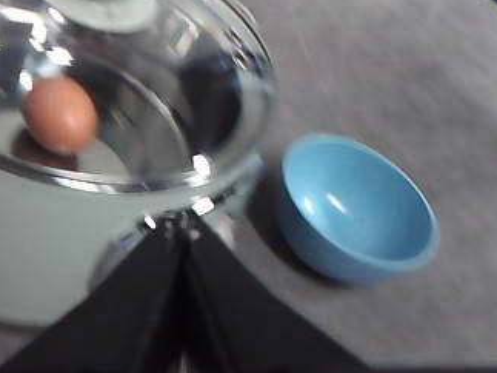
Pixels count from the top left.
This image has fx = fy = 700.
Q1. With 10 centimetres more along my pointing direction, would I still be short of the egg located at (60, 114)? (Y/N)
A1. Y

Q2. distance left right from fingers to the egg located at (60, 114) in centimeters?
A2. left by 7.2 centimetres

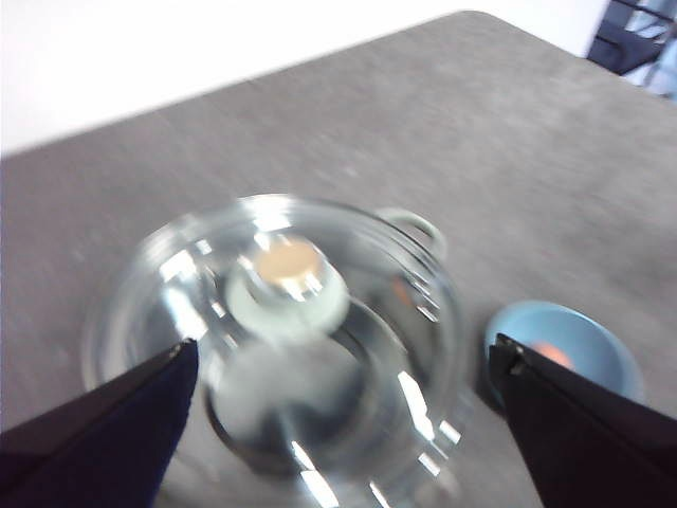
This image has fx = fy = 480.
Q3. With 7 centimetres more along my pointing direction, would I still be short of the lid located at (279, 329)? (Y/N)
A3. Y

Q4. distance left right from fingers to the lid located at (279, 329) in centimeters?
A4. left by 3.9 centimetres

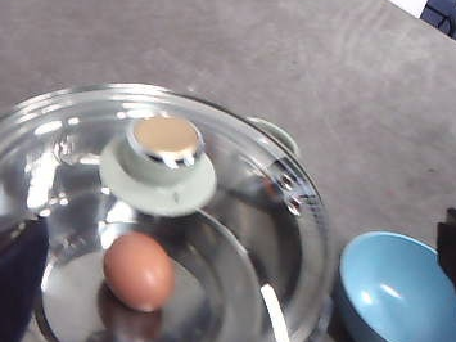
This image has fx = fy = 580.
Q5. With 40 centimetres more along my pointing direction, would I still be short of the small reddish-brown egg located at (140, 270)? (Y/N)
A5. N

Q6. distance left right from fingers to the small reddish-brown egg located at (140, 270) in centimeters?
A6. left by 7.1 centimetres

